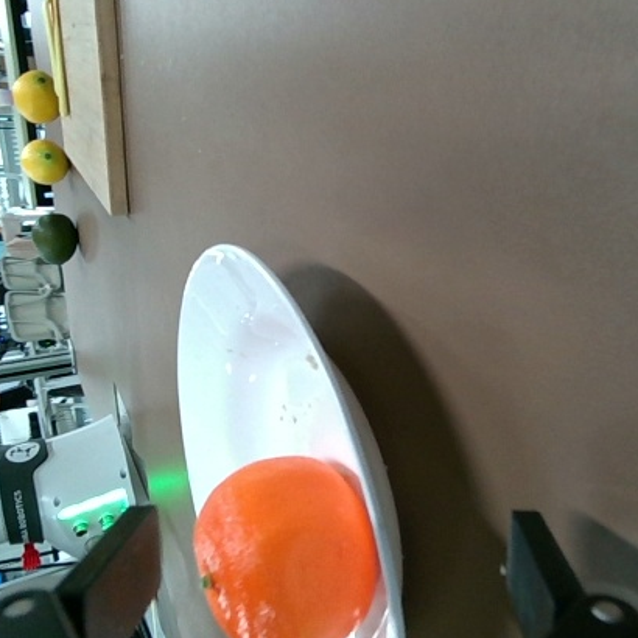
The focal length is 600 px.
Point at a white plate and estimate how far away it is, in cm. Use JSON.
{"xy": [262, 394], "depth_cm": 28.5}
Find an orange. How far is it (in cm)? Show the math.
Pixel: (35, 95)
Edges: (29, 72), (40, 122)
Size in pixels = √((40 − 29)² + (122 − 72)²) = 51 px
True size ≈ 6.6 cm
Depth = focal length × true size ÷ size in pixels = 600 × 6.6 ÷ 51 = 77.6 cm
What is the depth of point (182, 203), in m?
0.40
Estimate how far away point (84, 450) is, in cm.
72.5
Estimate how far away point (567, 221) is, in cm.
13.7
